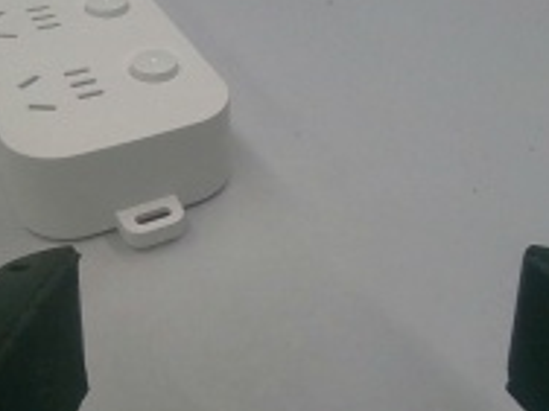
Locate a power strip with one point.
[77, 56]
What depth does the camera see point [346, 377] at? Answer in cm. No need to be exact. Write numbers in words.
sixteen centimetres
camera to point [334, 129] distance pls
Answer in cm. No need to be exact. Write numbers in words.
twenty-four centimetres
